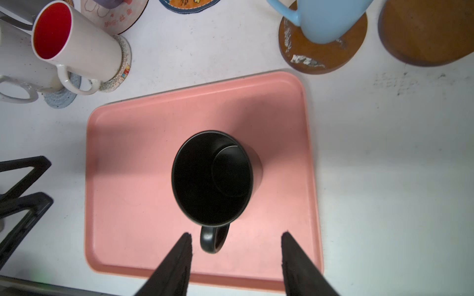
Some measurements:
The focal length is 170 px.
Query: Want the white cup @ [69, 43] farther from the image centre? Push it from which side, left or right? Answer in JSON.
Result: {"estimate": "right"}
Query: Suppose a hand presses on the camera-view left side of the white cup and shoves it sideways; will the white cup go away from the gripper or toward the gripper? Answer in JSON.
Result: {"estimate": "toward the gripper"}
Query: If you covered the half of the photo that doesn't show the brown disc coaster @ [311, 58], which half would stay visible, left or right? Answer in JSON.
Result: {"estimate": "right"}
